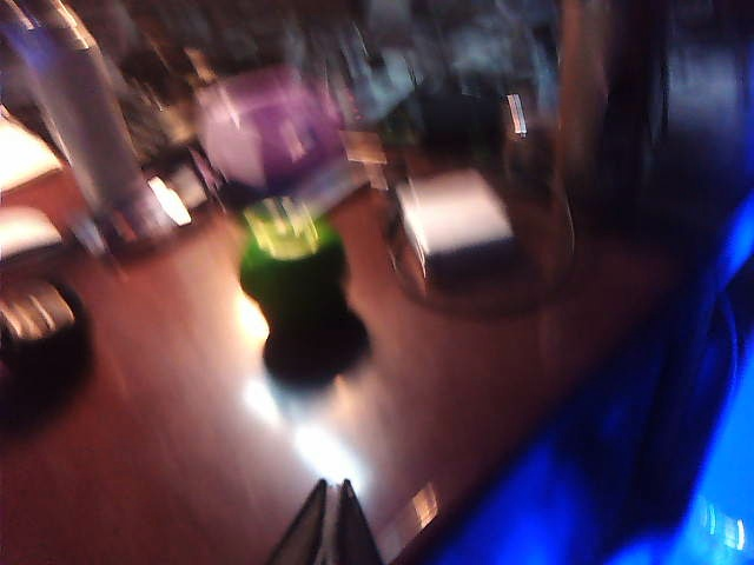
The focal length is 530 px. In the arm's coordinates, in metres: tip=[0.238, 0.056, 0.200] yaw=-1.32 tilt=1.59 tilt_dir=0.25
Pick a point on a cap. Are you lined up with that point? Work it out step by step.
Cap: at (40, 325)
Where the gripper would land if lowered straight down: below the picture
Error right in the picture ~ -0.246 m
Error up in the picture ~ 0.238 m
Picture right, in the arm's axes = (cos(yaw), sin(yaw)) = (cos(-1.32), sin(-1.32)) = (0.248, -0.969)
Picture up, in the arm's axes = (-sin(yaw), cos(yaw)) = (0.969, 0.248)
Move = error right * picture right + error up * picture up = -0.246 * (0.248, -0.969) + 0.238 * (0.969, 0.248) = (0.170, 0.297) m
Target = tip + move = (0.238, 0.056) + (0.170, 0.297) = (0.408, 0.353) m
Length of the move = sqrt(0.170**2 + 0.297**2) = 0.342 m
Lined up (within 0.02 m)? 0.342 >= 0.02, so no
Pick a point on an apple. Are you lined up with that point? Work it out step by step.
Apple: at (296, 276)
Where the gripper would land if lowered straight down: below the picture
Error right in the picture ~ -0.064 m
Error up in the picture ~ 0.249 m
Picture right, in the arm's axes = (cos(yaw), sin(yaw)) = (cos(-1.32), sin(-1.32)) = (0.248, -0.969)
Picture up, in the arm's axes = (-sin(yaw), cos(yaw)) = (0.969, 0.248)
Move = error right * picture right + error up * picture up = -0.064 * (0.248, -0.969) + 0.249 * (0.969, 0.248) = (0.225, 0.124) m
Target = tip + move = (0.238, 0.056) + (0.225, 0.124) = (0.463, 0.180) m
Length of the move = sqrt(0.225**2 + 0.124**2) = 0.257 m
Lined up (within 0.02 m)? 0.257 >= 0.02, so no
